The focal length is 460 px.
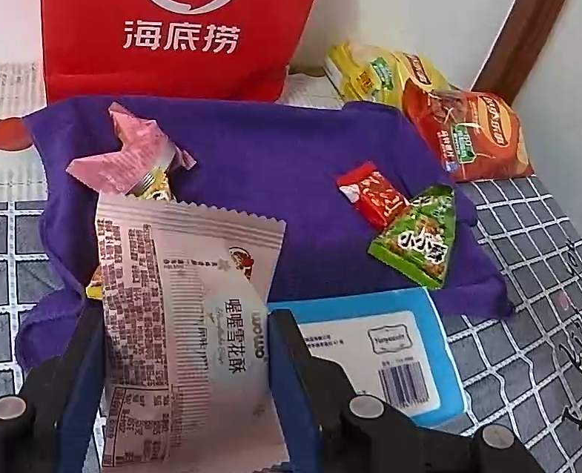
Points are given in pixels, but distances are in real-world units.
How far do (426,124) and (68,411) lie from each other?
0.459 m

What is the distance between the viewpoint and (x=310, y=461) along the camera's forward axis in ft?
0.244

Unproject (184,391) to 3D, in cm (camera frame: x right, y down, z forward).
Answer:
(-2.4, 3.7, 10.2)

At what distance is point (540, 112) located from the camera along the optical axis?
67.8 centimetres

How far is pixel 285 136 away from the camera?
41.4cm

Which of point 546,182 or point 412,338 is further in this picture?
point 546,182

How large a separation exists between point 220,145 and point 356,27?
294 mm

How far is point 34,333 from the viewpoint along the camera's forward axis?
8.48 inches

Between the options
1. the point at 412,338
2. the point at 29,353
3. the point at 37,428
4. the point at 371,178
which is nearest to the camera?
the point at 37,428

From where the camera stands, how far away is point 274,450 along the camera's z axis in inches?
4.56

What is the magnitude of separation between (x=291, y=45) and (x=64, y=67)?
19.9 centimetres

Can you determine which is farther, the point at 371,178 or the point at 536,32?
the point at 536,32

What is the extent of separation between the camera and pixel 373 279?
357 mm

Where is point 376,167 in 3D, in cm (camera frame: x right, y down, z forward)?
(8.1, -6.2, 41.9)

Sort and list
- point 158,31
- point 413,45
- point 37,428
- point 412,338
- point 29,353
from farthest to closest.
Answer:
point 413,45, point 158,31, point 412,338, point 29,353, point 37,428

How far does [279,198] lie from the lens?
1.239 ft

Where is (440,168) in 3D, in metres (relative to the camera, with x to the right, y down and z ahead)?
(0.148, -0.063, 0.428)

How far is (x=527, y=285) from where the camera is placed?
41.9cm

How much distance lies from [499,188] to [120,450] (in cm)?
52.3

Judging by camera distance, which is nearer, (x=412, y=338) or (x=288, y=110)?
(x=412, y=338)

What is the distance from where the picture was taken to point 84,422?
0.079 meters

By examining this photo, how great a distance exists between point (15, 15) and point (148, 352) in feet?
1.384

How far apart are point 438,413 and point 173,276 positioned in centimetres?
19.8
